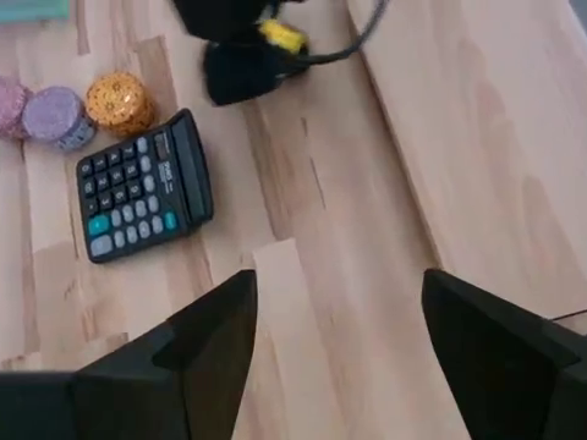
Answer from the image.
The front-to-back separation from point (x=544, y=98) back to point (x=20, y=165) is 0.09m.
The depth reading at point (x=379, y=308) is 0.36m.
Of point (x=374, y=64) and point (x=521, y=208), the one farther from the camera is point (x=374, y=64).
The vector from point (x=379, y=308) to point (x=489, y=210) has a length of 0.13m.
